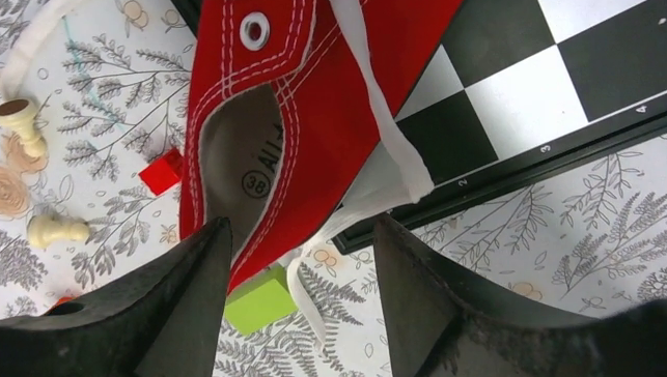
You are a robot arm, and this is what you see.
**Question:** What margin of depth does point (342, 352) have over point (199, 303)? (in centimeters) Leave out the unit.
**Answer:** 18.8

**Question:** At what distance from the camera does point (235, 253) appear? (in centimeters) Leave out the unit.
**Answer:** 15.4

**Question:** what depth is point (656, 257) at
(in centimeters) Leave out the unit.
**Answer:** 22.8

